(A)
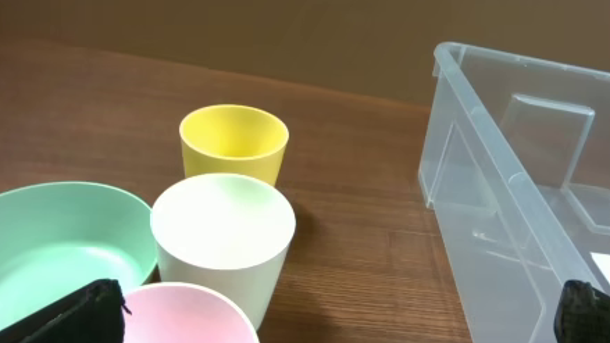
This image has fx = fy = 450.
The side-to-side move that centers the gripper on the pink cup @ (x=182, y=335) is seven centimetres to the left.
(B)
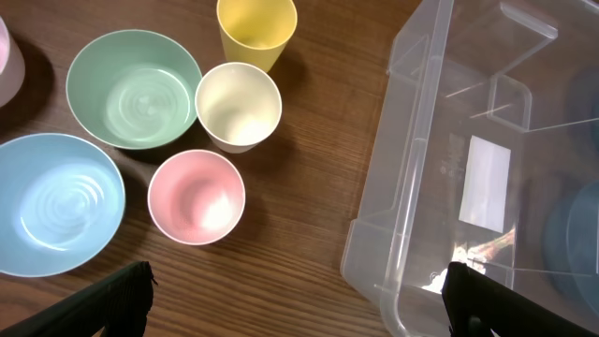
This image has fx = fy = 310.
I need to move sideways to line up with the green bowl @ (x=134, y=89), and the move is eighteen centimetres to the left.
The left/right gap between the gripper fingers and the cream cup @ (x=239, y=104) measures seven centimetres to the left.
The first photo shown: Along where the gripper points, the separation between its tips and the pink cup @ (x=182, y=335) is eight centimetres.
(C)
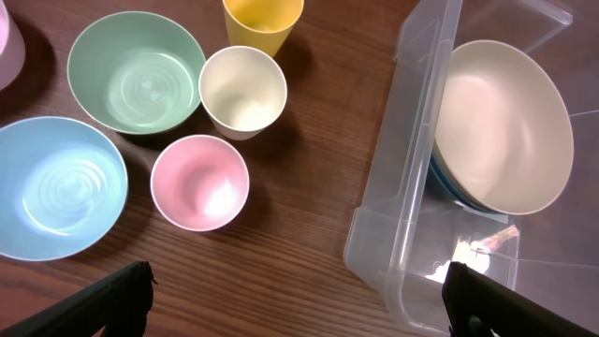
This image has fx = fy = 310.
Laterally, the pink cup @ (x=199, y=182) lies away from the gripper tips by ten centimetres to the left.
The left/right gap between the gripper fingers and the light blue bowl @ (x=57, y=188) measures twenty-three centimetres to the left.
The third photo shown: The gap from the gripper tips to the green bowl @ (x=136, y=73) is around thirty-one centimetres.
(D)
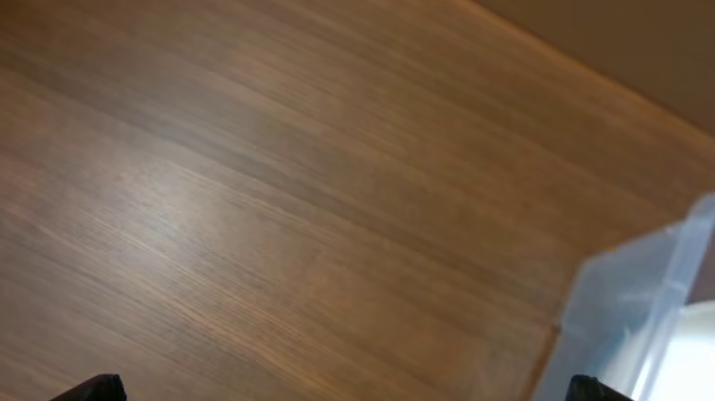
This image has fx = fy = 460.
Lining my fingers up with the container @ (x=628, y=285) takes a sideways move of nineteen centimetres to the right.
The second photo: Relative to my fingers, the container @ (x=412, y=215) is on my right.
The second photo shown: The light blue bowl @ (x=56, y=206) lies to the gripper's left.
